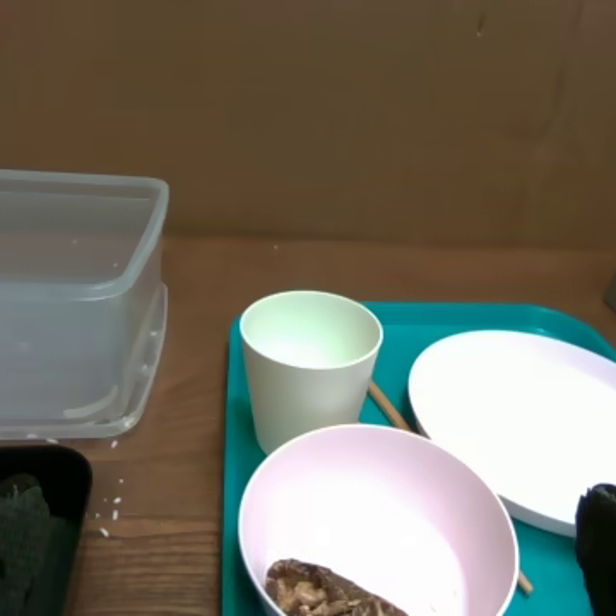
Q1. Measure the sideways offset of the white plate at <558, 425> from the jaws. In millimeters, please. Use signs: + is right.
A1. 164

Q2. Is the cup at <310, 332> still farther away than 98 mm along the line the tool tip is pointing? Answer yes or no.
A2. Yes

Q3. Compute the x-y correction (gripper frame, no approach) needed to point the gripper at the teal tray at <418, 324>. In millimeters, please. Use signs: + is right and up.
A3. 88, -148

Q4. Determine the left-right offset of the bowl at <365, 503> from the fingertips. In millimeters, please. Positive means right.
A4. 26

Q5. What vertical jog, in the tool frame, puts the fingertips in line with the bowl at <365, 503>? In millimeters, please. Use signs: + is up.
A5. -145

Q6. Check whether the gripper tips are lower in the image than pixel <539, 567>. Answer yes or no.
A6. No

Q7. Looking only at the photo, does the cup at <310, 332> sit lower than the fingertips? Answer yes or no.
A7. No

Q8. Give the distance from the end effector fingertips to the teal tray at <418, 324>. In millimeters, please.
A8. 391

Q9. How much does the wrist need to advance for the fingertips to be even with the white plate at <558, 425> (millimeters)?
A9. 231

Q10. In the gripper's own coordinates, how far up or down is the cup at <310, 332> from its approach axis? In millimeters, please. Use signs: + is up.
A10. -87

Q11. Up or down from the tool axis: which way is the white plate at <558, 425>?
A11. down

